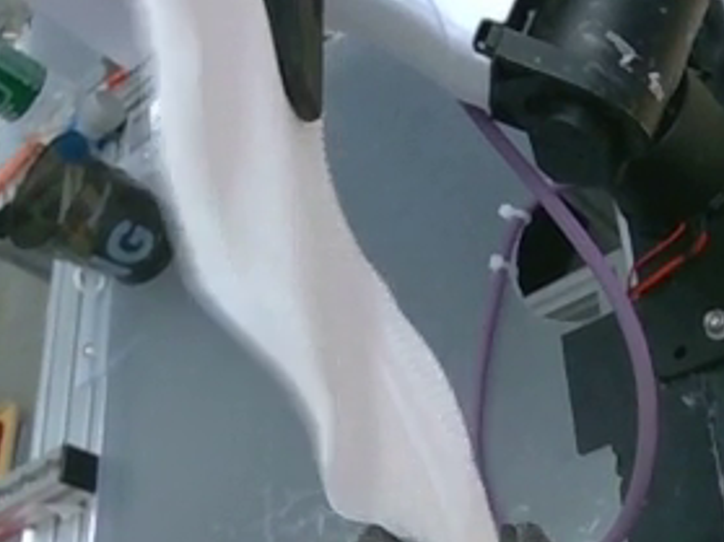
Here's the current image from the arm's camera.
**Question:** What's the camera's distance to the point at [53, 58]? A rough figure will do. Tell me briefly.
**Answer:** 47in.

**Question:** the depth at the point at [675, 532]? A rough figure will do. Tell me briefly.
**Answer:** I'd estimate 18in.

**Question:** Give the depth of the point at [551, 512] relative to the camera. A rough figure will do. Tell me briefly.
**Answer:** I'd say 20in.

**Question:** Depth of the point at [663, 22] from the viewer? A rough figure will do. Tell me briefly.
**Answer:** The camera is 17in from the point at [663, 22].

**Question:** Looking at this photo, what's the depth of the point at [76, 154]? A rough figure will do. Tell me briefly.
**Answer:** Roughly 32in from the viewpoint.

**Question:** I'd like the distance from the camera to the point at [522, 403]. A rough figure will do. Tell me briefly.
**Answer:** Looks like 22in.

**Question:** Where along the depth axis is the point at [6, 268], counting from the camera? A rough figure will do. Tell me briefly.
**Answer:** 118in from the camera.

**Question:** How far off is the point at [53, 58] from the point at [663, 22]? A rough figure will do. Tell me briefly.
**Answer:** Straight line: 35in.

